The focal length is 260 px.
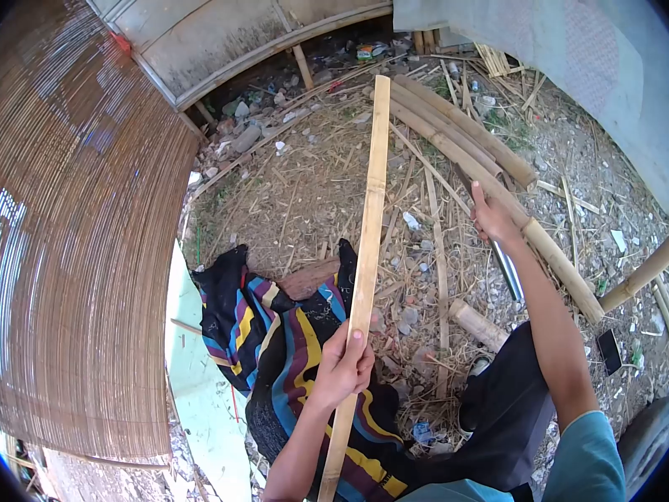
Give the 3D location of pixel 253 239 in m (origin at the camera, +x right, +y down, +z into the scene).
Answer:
(-0.392, -0.056, 1.200)

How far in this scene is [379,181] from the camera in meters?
0.348

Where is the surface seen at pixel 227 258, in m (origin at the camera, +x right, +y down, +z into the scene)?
(-0.511, 0.040, 1.155)

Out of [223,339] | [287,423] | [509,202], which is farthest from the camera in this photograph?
[223,339]

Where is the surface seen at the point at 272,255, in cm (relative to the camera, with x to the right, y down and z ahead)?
(-27.9, 2.3, 113.8)

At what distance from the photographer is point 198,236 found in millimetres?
1348

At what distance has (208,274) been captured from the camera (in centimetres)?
107.4

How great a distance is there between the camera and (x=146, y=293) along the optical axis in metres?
1.019

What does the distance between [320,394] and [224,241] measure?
1.131 metres

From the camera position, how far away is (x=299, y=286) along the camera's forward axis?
95.7 centimetres

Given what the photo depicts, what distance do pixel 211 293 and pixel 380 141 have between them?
3.286ft

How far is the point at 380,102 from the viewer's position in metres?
0.368

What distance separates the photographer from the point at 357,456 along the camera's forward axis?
1.174 ft

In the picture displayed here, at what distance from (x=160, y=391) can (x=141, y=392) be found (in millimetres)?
123

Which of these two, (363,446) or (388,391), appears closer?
(363,446)

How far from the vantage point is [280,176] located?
4.345 ft

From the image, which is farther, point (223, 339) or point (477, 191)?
point (223, 339)

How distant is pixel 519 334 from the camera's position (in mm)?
315

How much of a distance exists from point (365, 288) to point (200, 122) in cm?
231.6

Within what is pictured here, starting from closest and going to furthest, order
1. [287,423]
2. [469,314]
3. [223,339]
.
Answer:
[287,423] < [469,314] < [223,339]

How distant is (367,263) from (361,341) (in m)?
0.100

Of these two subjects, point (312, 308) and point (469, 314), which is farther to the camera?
point (312, 308)

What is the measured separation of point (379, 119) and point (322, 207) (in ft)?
2.622
